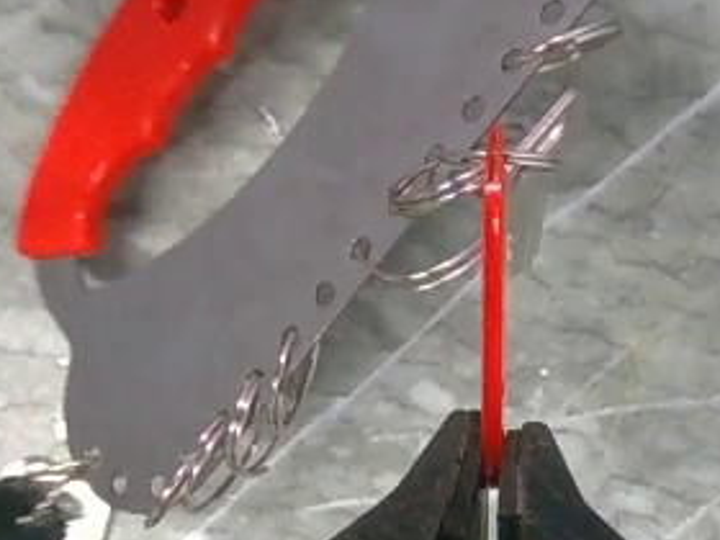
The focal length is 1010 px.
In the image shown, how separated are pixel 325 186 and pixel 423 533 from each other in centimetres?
9.2

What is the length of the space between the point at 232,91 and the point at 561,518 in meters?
0.15

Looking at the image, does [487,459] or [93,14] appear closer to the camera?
[487,459]

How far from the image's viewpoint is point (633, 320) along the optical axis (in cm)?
22.0

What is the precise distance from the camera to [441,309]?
0.22 metres

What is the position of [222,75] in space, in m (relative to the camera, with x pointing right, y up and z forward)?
(-0.028, 0.041, 0.223)

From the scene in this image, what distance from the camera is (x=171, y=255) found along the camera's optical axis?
0.20 metres

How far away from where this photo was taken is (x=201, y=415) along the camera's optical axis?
185mm

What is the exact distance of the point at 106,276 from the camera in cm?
22.8

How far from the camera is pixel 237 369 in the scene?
182mm

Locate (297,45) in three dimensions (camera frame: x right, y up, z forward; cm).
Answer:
(-1.2, 4.7, 22.1)

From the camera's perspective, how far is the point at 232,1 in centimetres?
20.1

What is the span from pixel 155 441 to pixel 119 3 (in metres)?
0.09

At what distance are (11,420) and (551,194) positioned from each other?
0.13 meters

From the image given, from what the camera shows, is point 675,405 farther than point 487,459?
Yes

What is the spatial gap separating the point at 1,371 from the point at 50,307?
0.089 ft

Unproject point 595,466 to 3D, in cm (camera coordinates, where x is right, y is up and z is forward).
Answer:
(5.3, -4.5, 22.4)

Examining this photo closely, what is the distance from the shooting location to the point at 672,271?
0.22 m

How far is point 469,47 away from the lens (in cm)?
16.6
